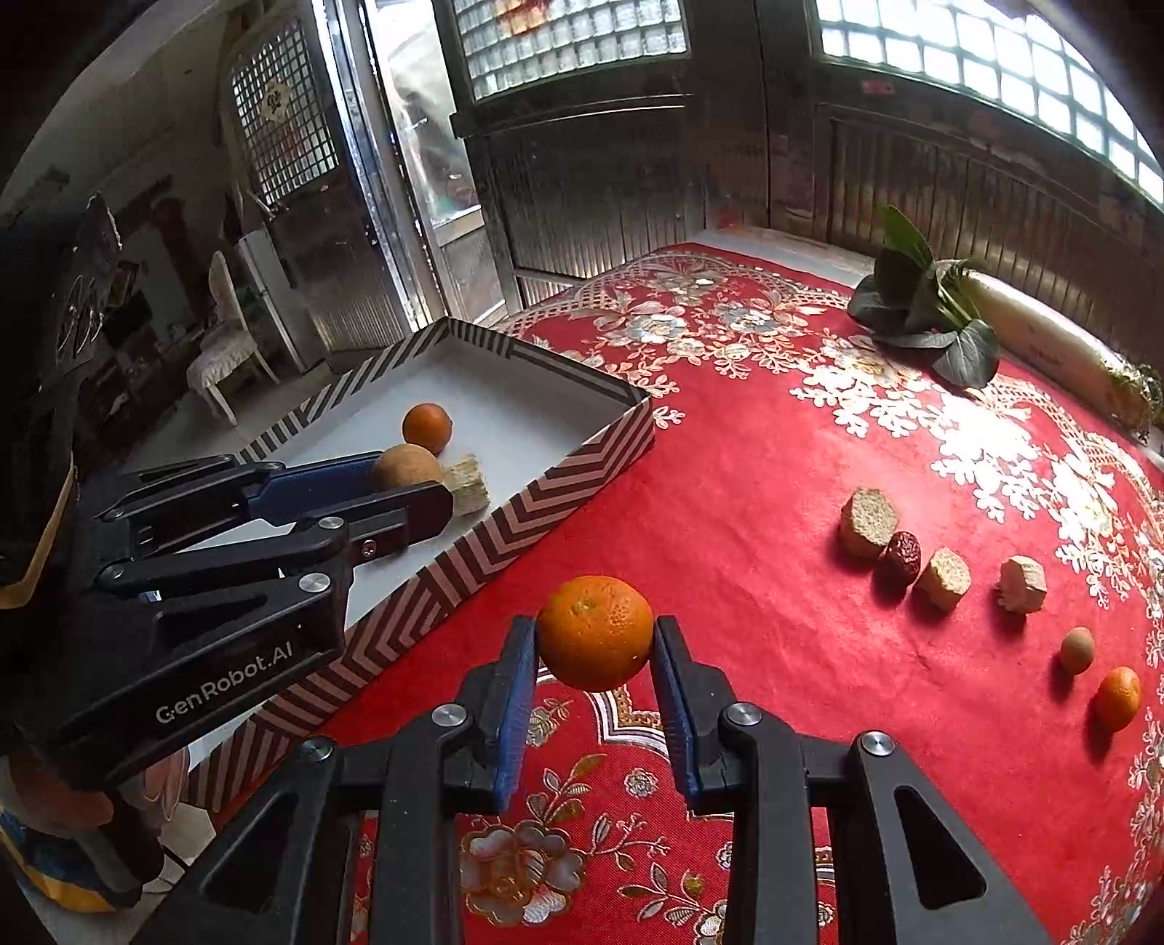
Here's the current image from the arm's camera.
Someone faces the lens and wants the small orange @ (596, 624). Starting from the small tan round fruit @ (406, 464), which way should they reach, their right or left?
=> Left
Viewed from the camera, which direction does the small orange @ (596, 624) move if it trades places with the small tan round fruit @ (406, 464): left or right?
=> Left
